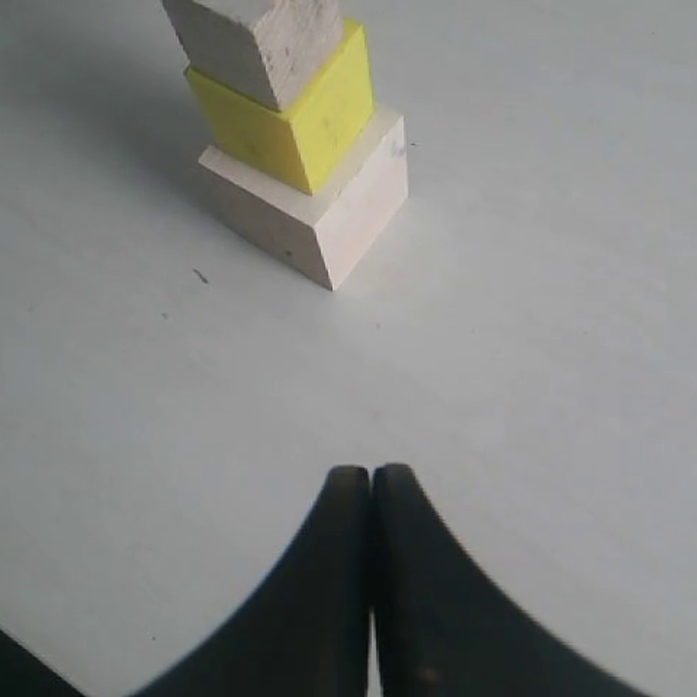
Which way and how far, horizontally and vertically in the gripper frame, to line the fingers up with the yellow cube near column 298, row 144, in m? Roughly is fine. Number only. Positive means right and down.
[-0.03, -0.04]
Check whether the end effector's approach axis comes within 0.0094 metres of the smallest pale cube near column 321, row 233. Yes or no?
no
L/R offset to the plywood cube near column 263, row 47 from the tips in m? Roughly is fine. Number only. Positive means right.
-0.04
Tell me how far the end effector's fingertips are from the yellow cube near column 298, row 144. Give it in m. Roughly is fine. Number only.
0.24
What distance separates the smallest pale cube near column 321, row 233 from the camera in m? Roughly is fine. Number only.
0.37
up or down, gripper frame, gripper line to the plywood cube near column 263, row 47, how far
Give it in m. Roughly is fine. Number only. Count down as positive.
-0.08
